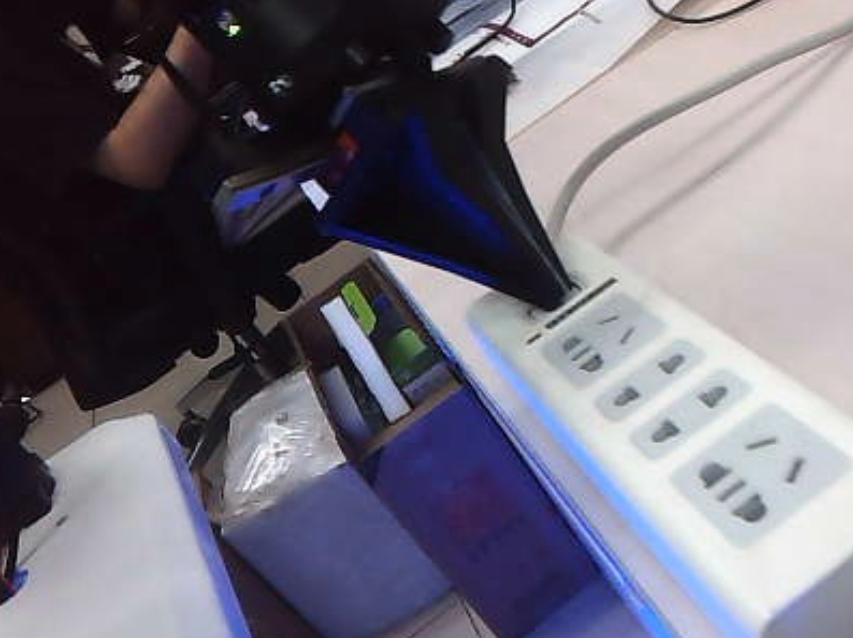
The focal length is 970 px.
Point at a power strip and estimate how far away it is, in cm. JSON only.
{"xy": [808, 538], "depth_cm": 21.3}
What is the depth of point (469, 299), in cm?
44.3
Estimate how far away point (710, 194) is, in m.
0.42
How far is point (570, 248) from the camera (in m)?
0.36
